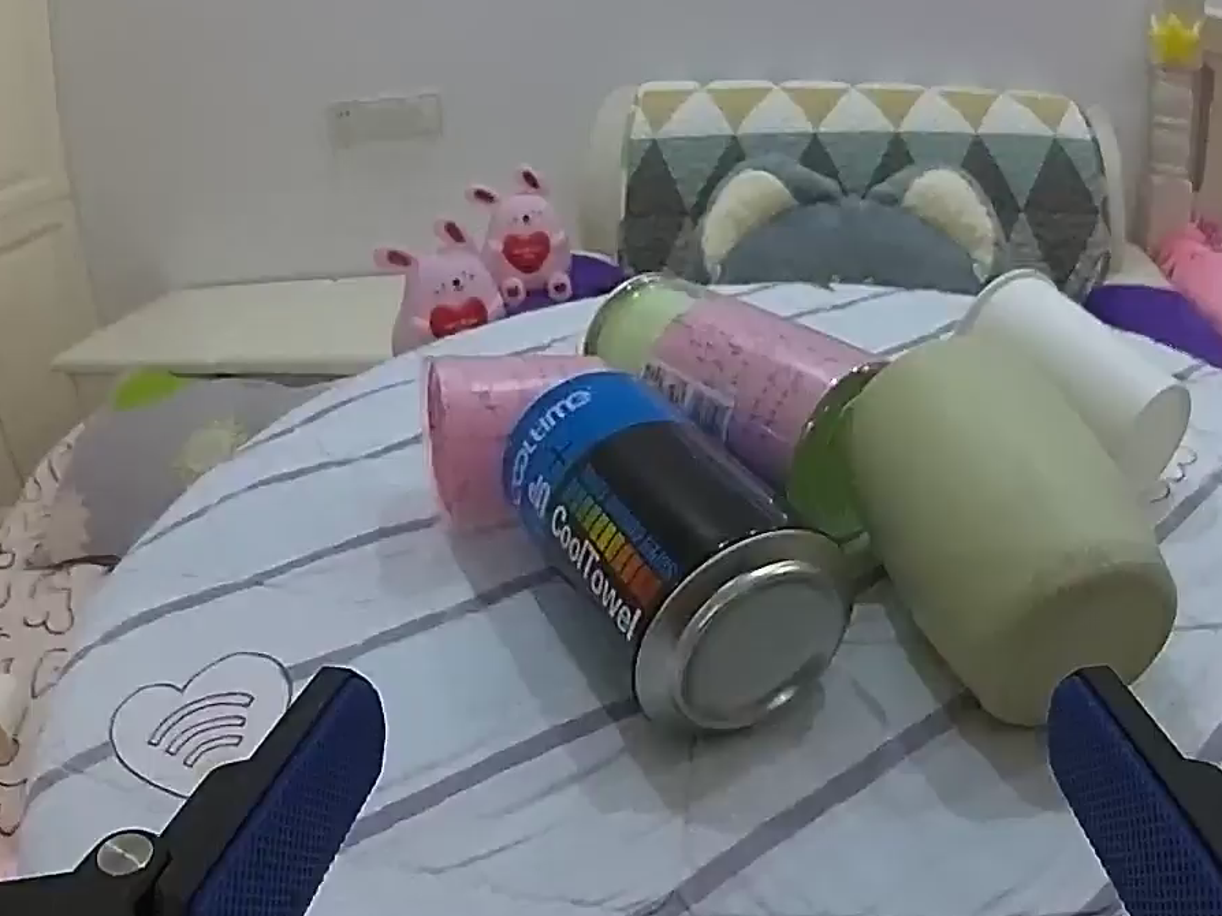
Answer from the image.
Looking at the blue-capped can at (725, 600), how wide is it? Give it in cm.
5.2cm

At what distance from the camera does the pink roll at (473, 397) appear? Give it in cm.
27.1cm

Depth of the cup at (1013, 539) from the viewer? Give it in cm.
19.5cm

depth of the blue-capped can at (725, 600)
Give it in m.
0.188m

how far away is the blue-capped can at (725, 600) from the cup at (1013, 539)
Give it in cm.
7.2cm

